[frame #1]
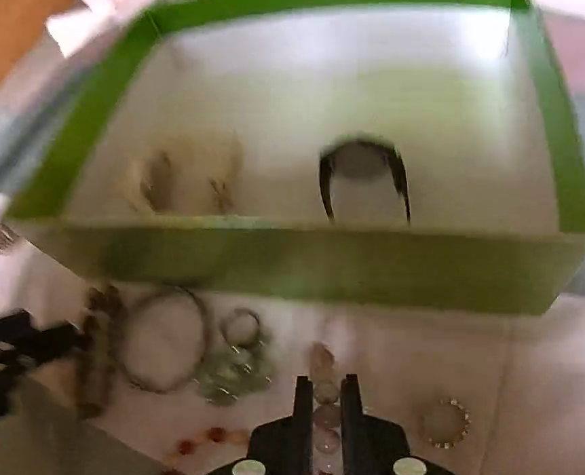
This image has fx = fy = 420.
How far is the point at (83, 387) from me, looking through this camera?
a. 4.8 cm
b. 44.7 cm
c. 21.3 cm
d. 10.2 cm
c
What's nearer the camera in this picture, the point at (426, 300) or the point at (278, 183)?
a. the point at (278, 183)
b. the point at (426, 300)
b
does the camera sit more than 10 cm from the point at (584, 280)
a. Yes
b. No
a
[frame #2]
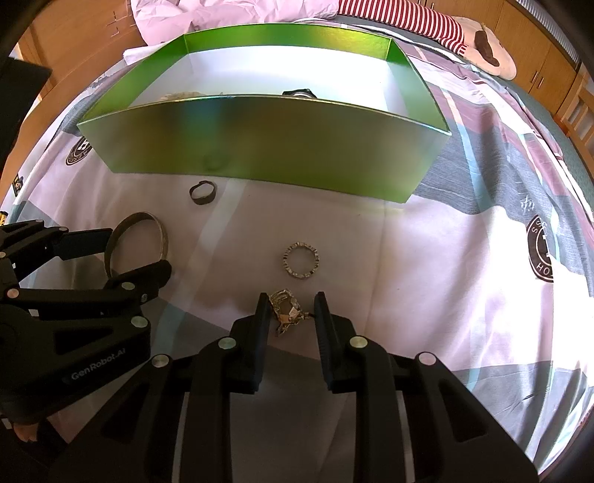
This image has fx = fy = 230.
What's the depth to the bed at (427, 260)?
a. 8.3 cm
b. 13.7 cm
b
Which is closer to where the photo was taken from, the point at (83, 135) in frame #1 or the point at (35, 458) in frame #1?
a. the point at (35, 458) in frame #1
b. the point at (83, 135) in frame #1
a
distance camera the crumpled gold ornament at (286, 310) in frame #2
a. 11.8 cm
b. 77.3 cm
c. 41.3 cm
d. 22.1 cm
a
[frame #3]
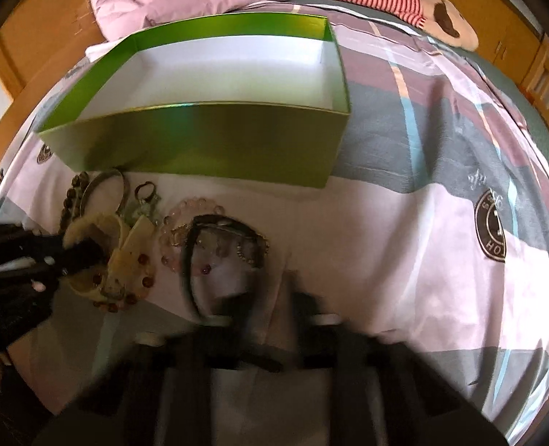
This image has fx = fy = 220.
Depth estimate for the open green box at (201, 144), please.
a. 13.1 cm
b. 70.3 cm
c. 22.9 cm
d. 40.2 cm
a
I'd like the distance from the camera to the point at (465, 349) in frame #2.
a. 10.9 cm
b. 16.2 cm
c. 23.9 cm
a
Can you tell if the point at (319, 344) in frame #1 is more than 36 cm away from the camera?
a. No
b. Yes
a
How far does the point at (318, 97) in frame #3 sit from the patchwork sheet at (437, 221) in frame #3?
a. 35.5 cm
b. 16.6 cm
b
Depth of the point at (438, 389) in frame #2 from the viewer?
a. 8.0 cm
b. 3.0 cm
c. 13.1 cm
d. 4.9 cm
d
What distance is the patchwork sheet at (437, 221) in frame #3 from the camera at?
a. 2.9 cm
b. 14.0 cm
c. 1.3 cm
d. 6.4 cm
b
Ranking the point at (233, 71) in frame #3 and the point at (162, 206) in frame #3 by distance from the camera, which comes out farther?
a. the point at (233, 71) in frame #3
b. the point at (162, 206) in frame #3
a
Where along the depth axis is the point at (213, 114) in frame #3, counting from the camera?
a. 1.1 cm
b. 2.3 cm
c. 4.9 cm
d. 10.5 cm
d
